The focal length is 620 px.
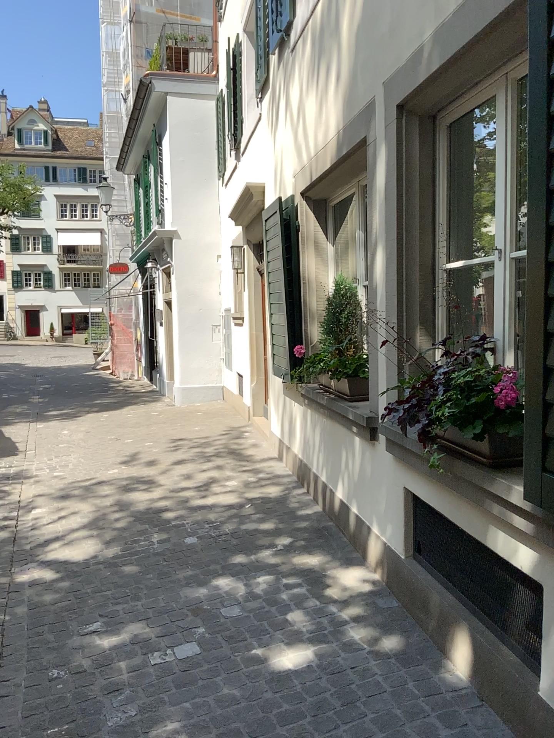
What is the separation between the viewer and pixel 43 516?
4789 mm

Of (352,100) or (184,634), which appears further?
(352,100)

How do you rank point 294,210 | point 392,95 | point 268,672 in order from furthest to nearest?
point 294,210 → point 392,95 → point 268,672

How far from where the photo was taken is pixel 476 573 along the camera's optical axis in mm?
2387

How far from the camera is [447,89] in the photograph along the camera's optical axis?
8.48 ft

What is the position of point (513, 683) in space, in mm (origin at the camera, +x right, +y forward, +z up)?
(786, 2055, -1057)

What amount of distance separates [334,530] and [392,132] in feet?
8.10

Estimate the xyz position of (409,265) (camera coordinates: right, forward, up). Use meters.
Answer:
(0.64, 2.98, 0.49)

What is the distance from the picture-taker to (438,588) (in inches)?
107

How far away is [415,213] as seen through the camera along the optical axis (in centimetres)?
294

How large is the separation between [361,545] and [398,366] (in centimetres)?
130

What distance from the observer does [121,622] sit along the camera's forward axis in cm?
305

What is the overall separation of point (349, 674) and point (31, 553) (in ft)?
8.13

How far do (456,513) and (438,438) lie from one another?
0.33 m

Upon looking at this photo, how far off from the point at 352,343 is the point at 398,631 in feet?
6.00

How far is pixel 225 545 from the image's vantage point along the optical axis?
3939 mm

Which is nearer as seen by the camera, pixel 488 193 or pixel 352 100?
pixel 488 193

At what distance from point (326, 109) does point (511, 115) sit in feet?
6.28

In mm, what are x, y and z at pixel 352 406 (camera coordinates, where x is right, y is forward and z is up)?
(437, 3648, -235)

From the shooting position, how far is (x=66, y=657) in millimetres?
2781

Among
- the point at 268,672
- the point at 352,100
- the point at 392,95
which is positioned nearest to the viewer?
the point at 268,672

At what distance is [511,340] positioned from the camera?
2.36 m
